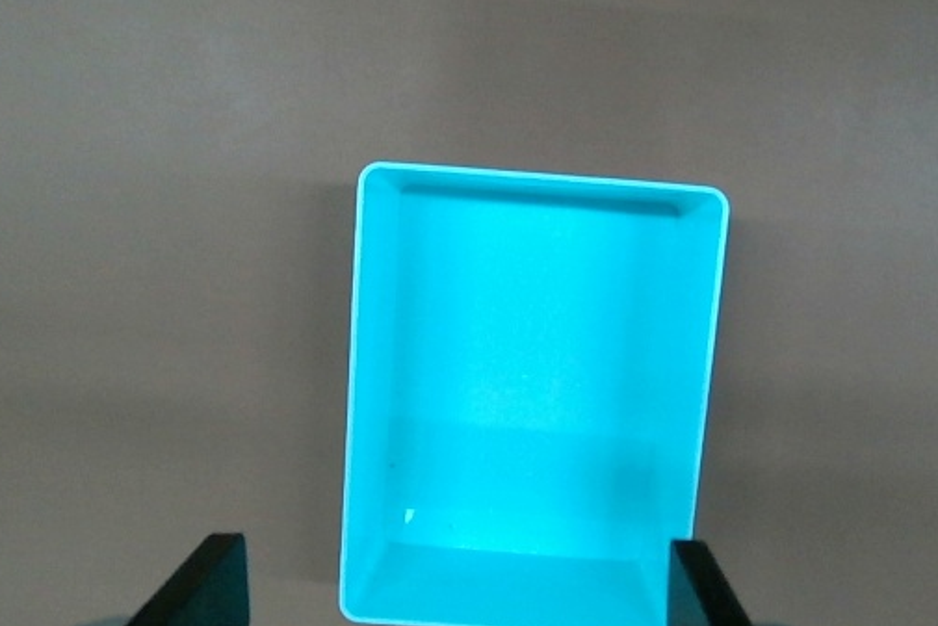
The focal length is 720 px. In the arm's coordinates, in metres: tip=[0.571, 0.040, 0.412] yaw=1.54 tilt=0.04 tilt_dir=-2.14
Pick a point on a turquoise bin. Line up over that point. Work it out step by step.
Turquoise bin: pixel (534, 318)
Spot straight below the gripper: (511, 317)
Gap right in the image ≈ 0.018 m
Gap up in the image ≈ -0.001 m
Image right, in the arm's axes = (cos(yaw), sin(yaw)) = (cos(1.54), sin(1.54)) = (0.031, 1.000)
Image up, in the arm's axes = (-sin(yaw), cos(yaw)) = (-1.000, 0.031)
Move = gap right · image right + gap up · image up = 0.018 · (0.031, 1.000) + (-0.001) · (-1.000, 0.031) = (0.002, 0.018) m
Target = tip + move = (0.571, 0.040) + (0.002, 0.018) = (0.573, 0.058) m
Distance to move = √(0.002² + 0.018²) = 0.018 m
Lined up before moving (within 0.02 m)? 0.018 < 0.02, so yes
